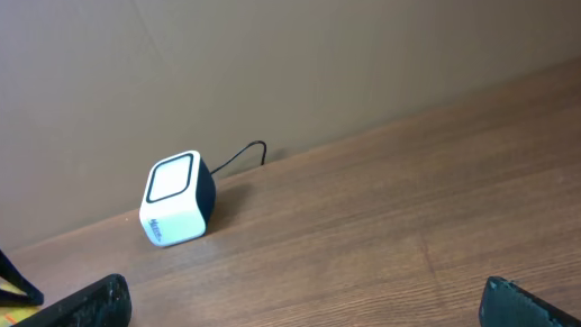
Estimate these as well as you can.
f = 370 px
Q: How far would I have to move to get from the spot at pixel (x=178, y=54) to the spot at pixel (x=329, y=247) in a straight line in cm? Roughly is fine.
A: 40
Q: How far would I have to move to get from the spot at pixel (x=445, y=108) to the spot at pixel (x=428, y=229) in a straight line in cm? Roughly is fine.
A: 29
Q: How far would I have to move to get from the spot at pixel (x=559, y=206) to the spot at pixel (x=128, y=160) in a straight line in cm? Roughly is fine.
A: 65
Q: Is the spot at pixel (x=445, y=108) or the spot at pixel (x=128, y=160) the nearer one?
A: spot at pixel (x=445, y=108)
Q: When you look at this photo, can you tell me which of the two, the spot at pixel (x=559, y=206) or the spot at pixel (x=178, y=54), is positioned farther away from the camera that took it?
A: spot at pixel (x=178, y=54)
